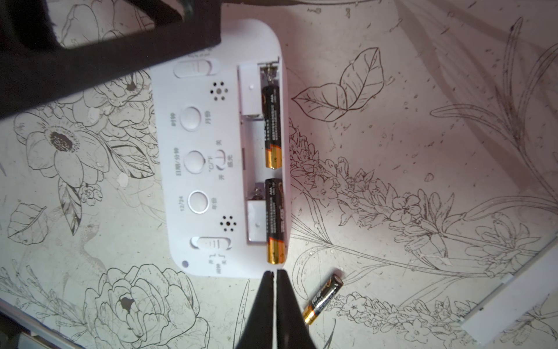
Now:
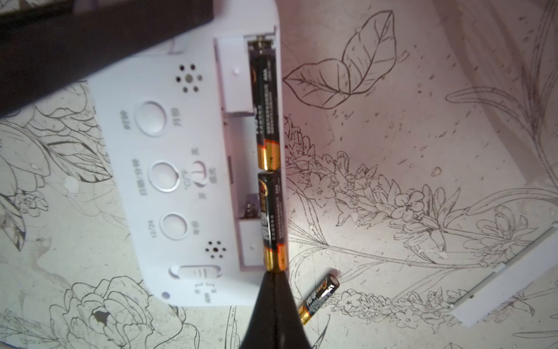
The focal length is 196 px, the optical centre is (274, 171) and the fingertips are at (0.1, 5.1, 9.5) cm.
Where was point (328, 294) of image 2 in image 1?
[333, 294]
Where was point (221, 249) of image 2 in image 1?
[233, 223]
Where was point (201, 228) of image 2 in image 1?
[218, 204]
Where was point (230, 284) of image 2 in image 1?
[237, 257]
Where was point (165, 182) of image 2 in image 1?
[195, 166]
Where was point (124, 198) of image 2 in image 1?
[164, 178]
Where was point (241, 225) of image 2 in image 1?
[249, 204]
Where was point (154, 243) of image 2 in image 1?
[182, 216]
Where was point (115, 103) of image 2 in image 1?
[168, 107]
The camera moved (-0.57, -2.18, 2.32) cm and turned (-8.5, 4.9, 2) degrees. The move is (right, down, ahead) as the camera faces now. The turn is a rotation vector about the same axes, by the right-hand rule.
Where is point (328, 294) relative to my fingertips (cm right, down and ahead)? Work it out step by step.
In image 1: (333, 294)
Lens distortion: small
Corrected for the turn = (333, 294) rotated by (8.5, -4.9, -2) degrees = (315, 253)
Shift in y = 253 - 294 = -41 px
Pixels from centre = 253 - 171 = 82 px
Depth = (focal length * move down - pixels from centre * move ahead) / shift = (196 * (-2.18) - 82 * 2.32) / (-41) = (-427.28 - 190.24) / (-41) = -617.52 / (-41) = 15.1 cm
Right of the camera ~ 4.2 cm
Down from the camera ~ 8.9 cm
Offset = (right, down, depth) - fingertips = (4.2, 8.9, 15.1) - (0.1, 5.1, 9.5) = (4.1, 3.8, 5.6) cm
Between the fingers? no
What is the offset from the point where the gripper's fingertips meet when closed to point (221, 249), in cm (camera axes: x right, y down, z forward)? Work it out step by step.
In image 1: (233, 223)
Lens distortion: small
Corrected for the turn = (233, 223) rotated by (8.5, -4.9, -2) degrees = (218, 195)
Shift in y = 195 - 249 = -54 px
Pixels from centre = 195 - 171 = 24 px
Depth = (focal length * move down - pixels from centre * move ahead) / shift = (196 * (-2.18) - 24 * 2.32) / (-54) = (-427.28 - 55.68) / (-54) = -482.96 / (-54) = 8.9 cm
Right of the camera ~ -2.4 cm
Down from the camera ~ 3.3 cm
Offset = (right, down, depth) - fingertips = (-2.4, 3.3, 8.9) - (0.1, 5.1, 9.5) = (-2.5, -1.8, -0.6) cm
Between the fingers? maybe
